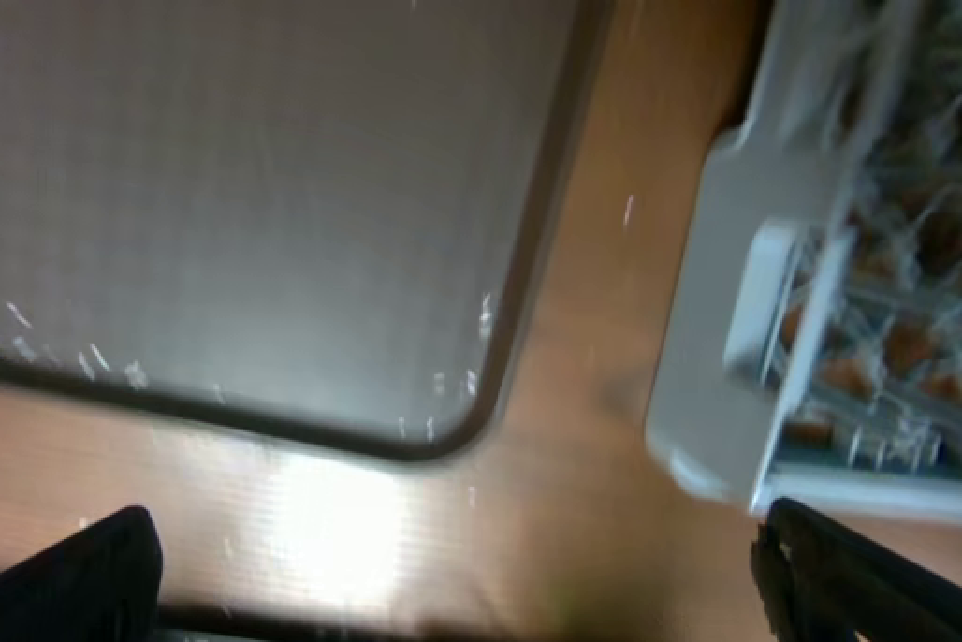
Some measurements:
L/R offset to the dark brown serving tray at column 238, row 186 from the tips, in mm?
Left by 104 millimeters
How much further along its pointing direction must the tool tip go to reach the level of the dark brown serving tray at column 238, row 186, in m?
0.23 meters
